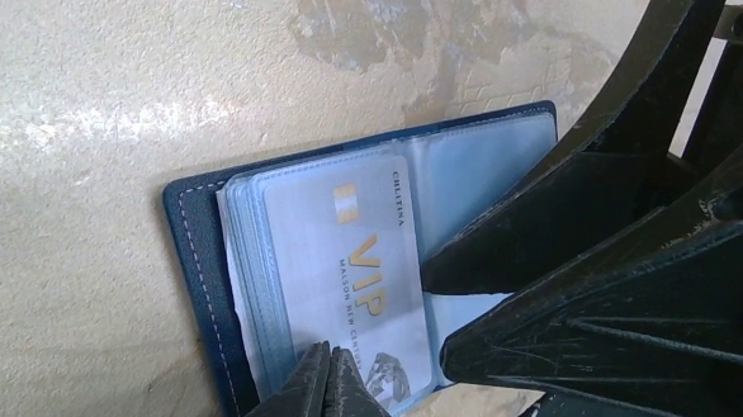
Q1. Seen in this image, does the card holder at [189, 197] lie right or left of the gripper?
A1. left

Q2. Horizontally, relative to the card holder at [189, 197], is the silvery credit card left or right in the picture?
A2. right

